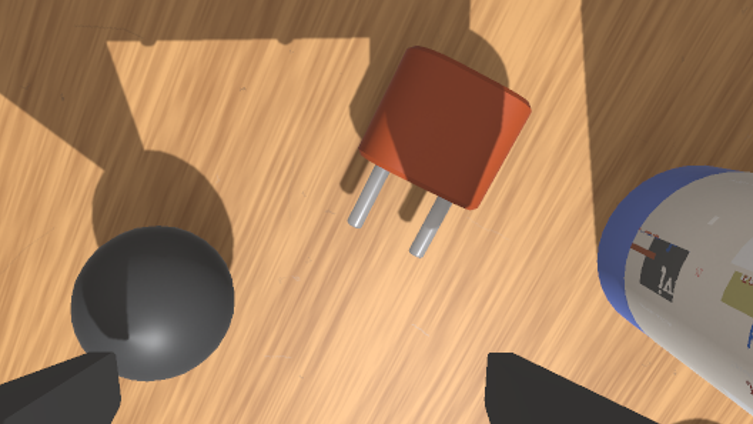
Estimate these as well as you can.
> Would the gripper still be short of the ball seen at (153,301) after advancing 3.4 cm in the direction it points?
No.
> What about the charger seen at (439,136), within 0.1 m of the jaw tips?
Yes.
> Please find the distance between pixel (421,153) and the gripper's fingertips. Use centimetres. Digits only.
5.8
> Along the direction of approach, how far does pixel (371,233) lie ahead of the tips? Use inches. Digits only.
2.1
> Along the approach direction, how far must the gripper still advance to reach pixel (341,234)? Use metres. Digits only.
0.053
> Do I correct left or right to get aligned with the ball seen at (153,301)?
left
